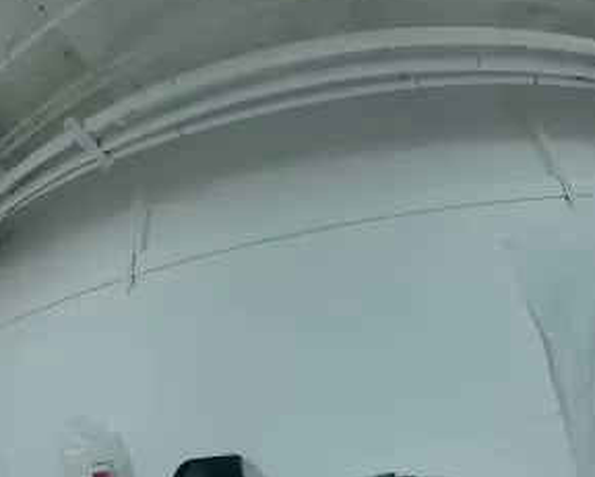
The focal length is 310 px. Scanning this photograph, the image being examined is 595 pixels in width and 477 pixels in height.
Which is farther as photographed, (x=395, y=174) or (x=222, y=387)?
(x=395, y=174)

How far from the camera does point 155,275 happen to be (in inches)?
71.47

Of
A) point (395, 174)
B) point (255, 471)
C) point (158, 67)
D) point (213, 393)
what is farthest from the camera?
point (158, 67)

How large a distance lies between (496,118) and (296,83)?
4.122 feet

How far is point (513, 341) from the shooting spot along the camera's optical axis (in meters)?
1.09

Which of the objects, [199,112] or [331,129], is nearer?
[199,112]

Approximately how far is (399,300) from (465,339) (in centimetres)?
35.2

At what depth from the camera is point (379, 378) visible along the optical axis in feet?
3.91

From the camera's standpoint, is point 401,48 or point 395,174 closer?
point 401,48

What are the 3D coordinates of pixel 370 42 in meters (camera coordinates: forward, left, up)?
(1.415, -0.290, 0.945)

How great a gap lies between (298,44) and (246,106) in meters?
0.41

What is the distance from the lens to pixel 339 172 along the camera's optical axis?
1.81 metres

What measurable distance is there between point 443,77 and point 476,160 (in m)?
0.49

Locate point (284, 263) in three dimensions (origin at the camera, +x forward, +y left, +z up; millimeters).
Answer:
(1600, 69, -121)

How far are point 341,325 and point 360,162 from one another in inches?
37.79

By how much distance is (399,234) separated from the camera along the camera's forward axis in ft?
4.93

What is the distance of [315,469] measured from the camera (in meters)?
1.08

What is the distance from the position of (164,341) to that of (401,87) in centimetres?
177.4

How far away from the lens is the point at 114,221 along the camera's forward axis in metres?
2.17

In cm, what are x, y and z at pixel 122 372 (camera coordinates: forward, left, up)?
(158.3, 98.0, -66.1)

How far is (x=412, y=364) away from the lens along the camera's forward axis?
1.18m

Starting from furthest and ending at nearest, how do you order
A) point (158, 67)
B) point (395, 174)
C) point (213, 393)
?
point (158, 67) → point (395, 174) → point (213, 393)

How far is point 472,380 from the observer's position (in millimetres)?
1067
